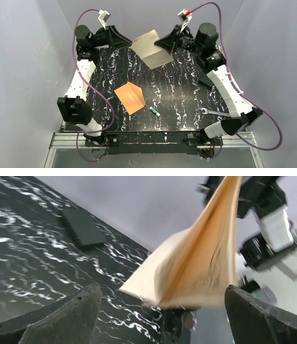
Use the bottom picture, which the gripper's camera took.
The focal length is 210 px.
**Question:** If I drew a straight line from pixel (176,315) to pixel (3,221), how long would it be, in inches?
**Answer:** 24.1

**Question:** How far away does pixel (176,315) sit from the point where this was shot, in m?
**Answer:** 0.770

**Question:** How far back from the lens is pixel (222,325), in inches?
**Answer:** 36.4

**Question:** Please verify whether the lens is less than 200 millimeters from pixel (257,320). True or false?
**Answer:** True

